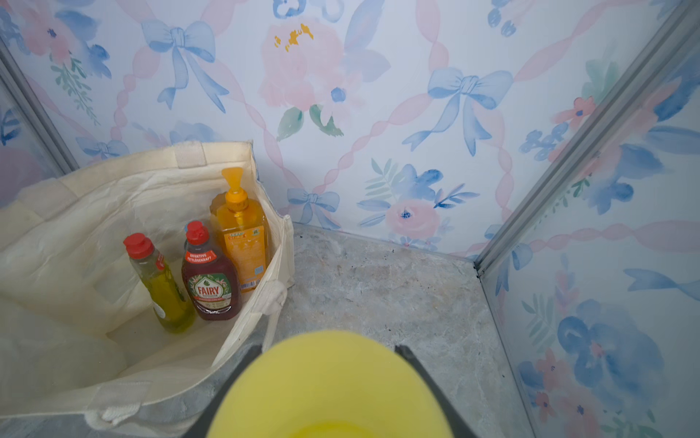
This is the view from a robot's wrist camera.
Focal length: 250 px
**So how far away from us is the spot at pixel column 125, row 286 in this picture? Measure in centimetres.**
about 42.8 centimetres

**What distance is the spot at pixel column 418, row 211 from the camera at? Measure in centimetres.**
about 64.5 centimetres

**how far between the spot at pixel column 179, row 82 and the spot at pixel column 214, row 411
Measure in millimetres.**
about 640 millimetres

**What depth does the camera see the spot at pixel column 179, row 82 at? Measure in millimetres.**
about 528 millimetres

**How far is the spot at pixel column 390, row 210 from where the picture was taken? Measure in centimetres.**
about 65.2 centimetres

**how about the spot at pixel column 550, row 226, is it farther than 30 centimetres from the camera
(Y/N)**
Y

